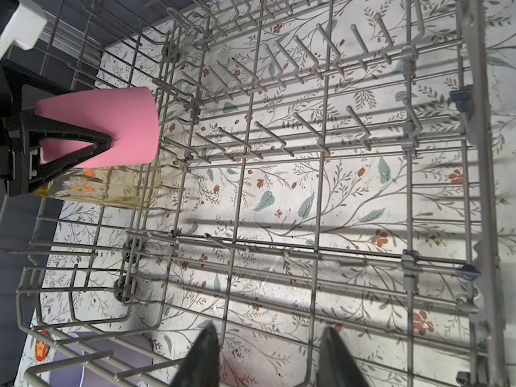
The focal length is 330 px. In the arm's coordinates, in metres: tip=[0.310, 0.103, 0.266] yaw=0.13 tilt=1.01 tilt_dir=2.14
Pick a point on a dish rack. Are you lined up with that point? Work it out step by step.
Dish rack: pixel (283, 101)
Spot straight below the gripper: (429, 319)
Error right in the picture ≈ -0.137 m
Error up in the picture ≈ 0.252 m
Picture right, in the arm's axes = (cos(yaw), sin(yaw)) = (cos(0.13), sin(0.13)) = (0.992, 0.130)
Picture up, in the arm's axes = (-sin(yaw), cos(yaw)) = (-0.130, 0.992)
Move = error right × picture right + error up × picture up = -0.137 × (0.992, 0.130) + 0.252 × (-0.130, 0.992) = (-0.169, 0.232) m
Goal = tip + move = (0.310, 0.103) + (-0.169, 0.232) = (0.141, 0.335) m
Length of the move = √((-0.169)² + 0.232²) = 0.287 m
Lined up (within 0.02 m)? 0.287 ≥ 0.02, so no
